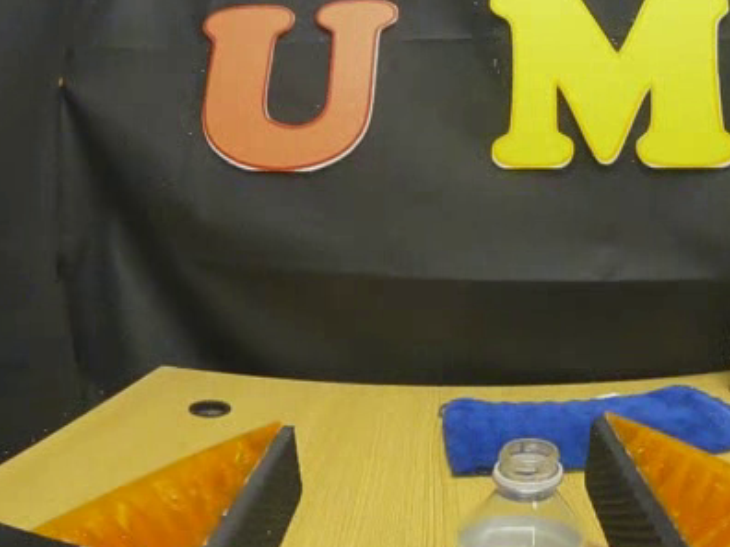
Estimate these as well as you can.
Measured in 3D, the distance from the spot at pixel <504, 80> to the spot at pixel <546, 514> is 62.1cm.
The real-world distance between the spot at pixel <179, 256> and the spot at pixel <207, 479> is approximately 72.5cm.
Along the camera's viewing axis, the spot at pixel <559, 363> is 73.2cm out.
